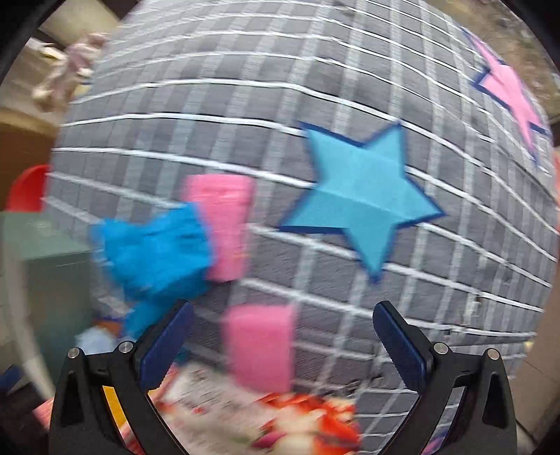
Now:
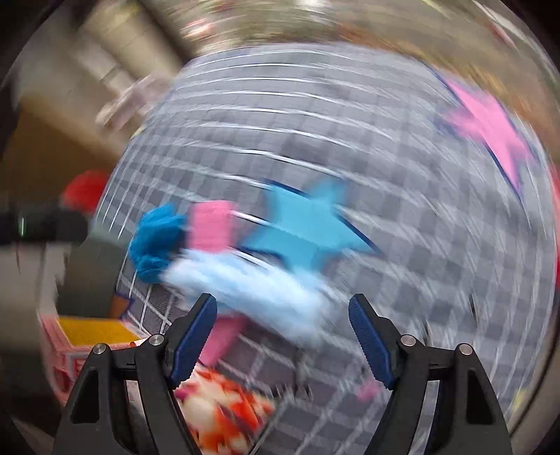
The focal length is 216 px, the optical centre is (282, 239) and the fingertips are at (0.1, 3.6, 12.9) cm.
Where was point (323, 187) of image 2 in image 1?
[373, 131]
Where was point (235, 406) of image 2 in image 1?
[323, 425]
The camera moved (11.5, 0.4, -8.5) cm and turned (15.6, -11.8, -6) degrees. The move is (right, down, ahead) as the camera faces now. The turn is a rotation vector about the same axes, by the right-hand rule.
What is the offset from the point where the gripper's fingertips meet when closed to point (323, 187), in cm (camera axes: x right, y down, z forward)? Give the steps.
Same point in image 1: (373, 131)
Lens distortion: too large to triangulate
Estimated depth ~ 21.9 cm
Right of the camera ~ 4.3 cm
Down from the camera ~ -5.4 cm
From the fingertips = (right, down, depth) - fingertips = (4.3, -5.4, 21.9) - (0.1, 3.6, 12.9) = (4.2, -9.0, 9.0) cm
Between the fingers? no
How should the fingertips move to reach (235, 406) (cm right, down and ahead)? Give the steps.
Same point in image 1: (323, 425)
Lens distortion: too large to triangulate
Estimated depth ~ 17.8 cm
Right of the camera ~ -5.0 cm
Down from the camera ~ 18.1 cm
From the fingertips = (right, down, depth) - fingertips = (-5.0, 18.1, 17.8) - (0.1, 3.6, 12.9) = (-5.1, 14.5, 4.9) cm
Between the fingers? no
